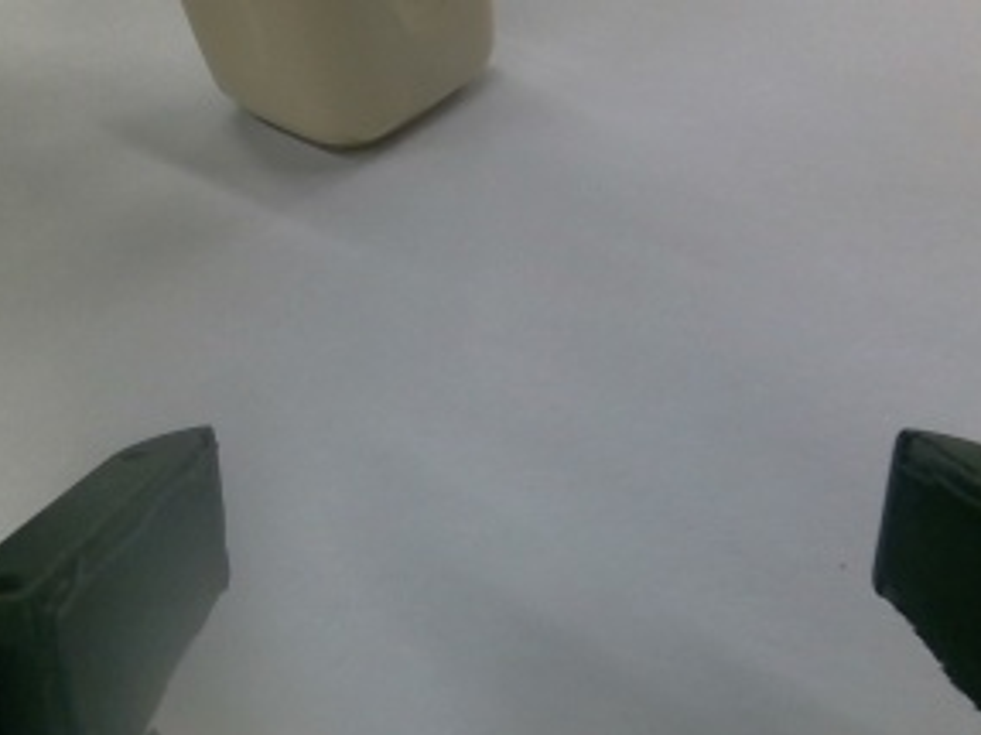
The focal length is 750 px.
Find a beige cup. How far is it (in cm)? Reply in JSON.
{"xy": [333, 66], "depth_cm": 21.2}
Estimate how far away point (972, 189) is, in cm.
20.0
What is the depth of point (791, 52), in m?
0.254
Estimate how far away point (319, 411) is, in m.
0.172
